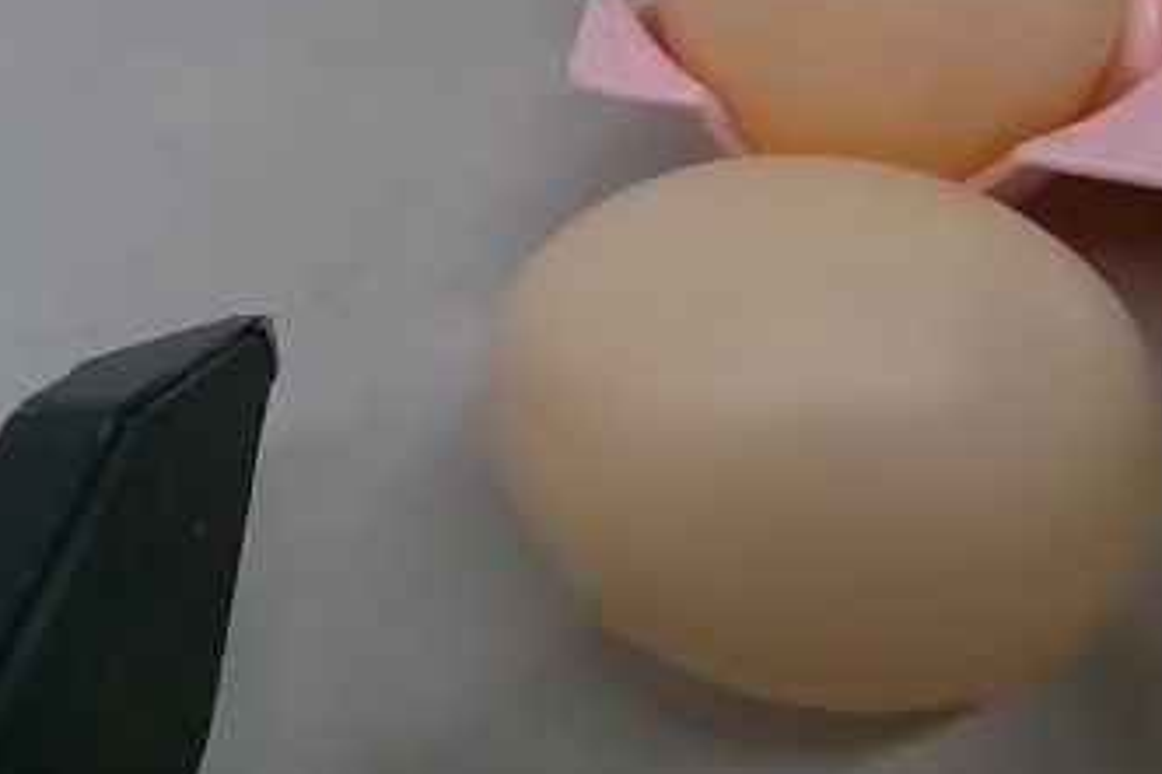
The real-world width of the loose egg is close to 43 mm.
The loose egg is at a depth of 81 mm.
